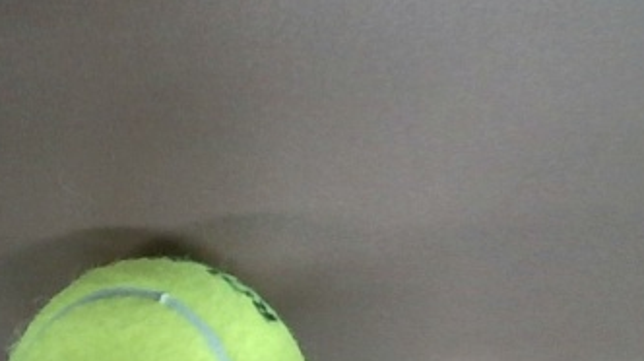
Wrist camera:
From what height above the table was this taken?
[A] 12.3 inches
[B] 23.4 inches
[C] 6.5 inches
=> C
